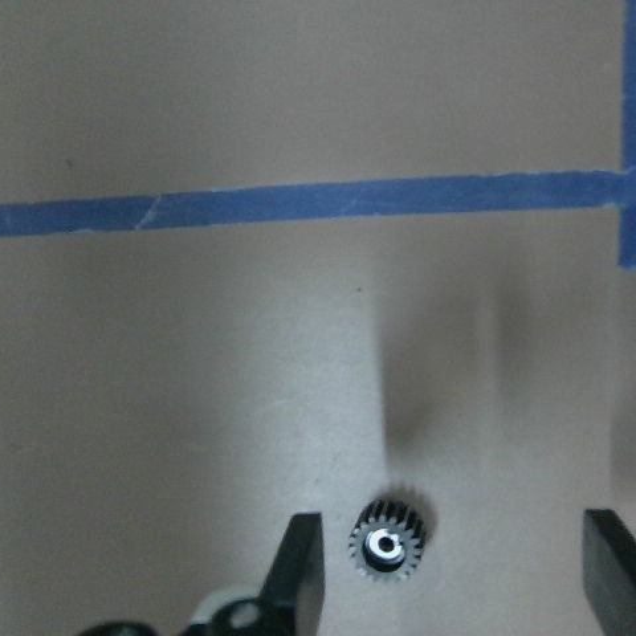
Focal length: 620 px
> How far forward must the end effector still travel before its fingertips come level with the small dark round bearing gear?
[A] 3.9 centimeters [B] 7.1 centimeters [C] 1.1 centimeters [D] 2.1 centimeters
[D] 2.1 centimeters
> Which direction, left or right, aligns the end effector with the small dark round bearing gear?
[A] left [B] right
[A] left
